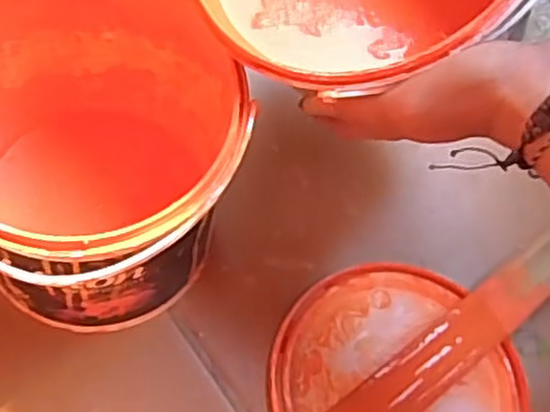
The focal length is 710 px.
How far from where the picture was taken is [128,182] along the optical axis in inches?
20.71

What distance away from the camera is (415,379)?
0.49 m

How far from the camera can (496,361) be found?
1.721ft

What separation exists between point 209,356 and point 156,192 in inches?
4.99

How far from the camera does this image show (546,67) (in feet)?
1.09

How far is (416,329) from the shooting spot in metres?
0.53

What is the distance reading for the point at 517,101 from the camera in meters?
0.32

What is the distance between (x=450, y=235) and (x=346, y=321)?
0.12 metres

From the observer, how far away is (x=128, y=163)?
1.748 ft

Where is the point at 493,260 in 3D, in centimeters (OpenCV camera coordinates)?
(16.4, 4.1, 56.9)

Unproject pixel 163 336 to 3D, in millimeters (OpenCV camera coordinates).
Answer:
(-81, 92, 501)

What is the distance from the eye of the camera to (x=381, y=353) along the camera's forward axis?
20.35 inches

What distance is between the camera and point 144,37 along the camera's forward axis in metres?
0.46

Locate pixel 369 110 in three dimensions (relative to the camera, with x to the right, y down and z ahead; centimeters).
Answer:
(4.4, -4.6, 35.1)
